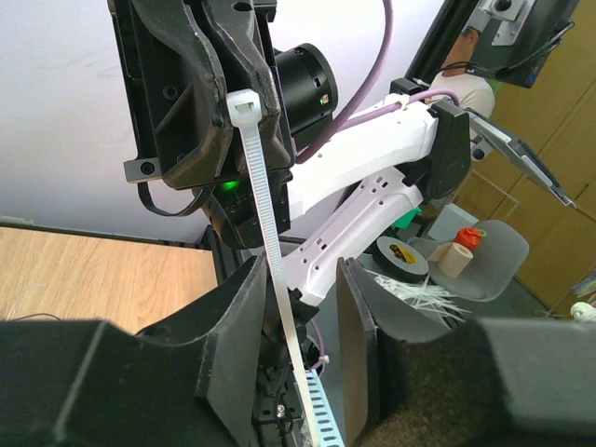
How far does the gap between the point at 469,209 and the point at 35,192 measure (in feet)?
12.252

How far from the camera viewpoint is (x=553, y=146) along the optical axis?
109.15 inches

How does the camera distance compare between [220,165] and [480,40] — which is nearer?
[220,165]

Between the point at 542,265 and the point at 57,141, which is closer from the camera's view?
the point at 57,141

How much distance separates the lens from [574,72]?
2657mm

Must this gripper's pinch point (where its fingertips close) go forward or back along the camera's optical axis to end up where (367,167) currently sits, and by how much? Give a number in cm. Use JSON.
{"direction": "forward", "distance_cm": 19.7}

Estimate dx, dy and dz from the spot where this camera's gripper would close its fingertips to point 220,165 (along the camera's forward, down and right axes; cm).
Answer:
(-0.1, -4.2, -2.6)

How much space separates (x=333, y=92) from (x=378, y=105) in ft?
0.501

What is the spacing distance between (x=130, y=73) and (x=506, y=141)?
2.112ft

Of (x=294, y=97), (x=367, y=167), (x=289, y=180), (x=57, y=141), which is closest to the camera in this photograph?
(x=294, y=97)

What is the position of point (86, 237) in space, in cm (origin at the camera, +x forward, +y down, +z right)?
(60.2, 2.3, -35.4)

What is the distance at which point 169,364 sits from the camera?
0.049m

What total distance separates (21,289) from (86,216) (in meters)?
0.204

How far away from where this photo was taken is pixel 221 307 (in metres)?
0.090

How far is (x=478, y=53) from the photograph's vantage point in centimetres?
65.0

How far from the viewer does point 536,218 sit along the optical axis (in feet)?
10.275

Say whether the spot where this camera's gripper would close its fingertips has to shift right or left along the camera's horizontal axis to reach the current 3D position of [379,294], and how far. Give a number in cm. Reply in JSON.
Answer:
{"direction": "right", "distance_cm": 2.8}

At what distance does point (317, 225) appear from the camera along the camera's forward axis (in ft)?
2.856

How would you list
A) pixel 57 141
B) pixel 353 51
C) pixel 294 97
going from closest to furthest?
pixel 294 97
pixel 57 141
pixel 353 51

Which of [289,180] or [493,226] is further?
[493,226]

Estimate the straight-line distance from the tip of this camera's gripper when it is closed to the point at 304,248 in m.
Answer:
0.312

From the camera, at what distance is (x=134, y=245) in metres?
0.633

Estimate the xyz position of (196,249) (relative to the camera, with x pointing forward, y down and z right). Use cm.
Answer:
(71.9, 4.9, -20.1)

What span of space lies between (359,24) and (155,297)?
551 mm

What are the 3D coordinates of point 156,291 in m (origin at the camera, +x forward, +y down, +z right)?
(0.569, 0.106, -0.222)

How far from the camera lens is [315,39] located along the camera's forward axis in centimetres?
59.4

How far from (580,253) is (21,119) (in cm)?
348.7
